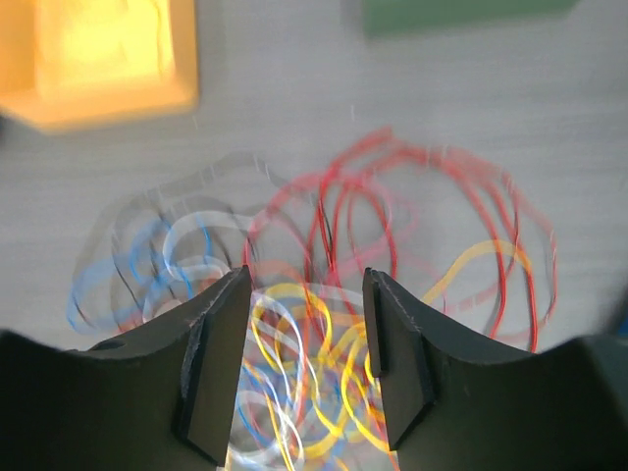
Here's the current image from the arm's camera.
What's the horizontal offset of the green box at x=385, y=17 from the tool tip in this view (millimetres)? 63 millimetres right
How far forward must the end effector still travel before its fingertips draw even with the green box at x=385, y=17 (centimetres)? Roughly 28 centimetres
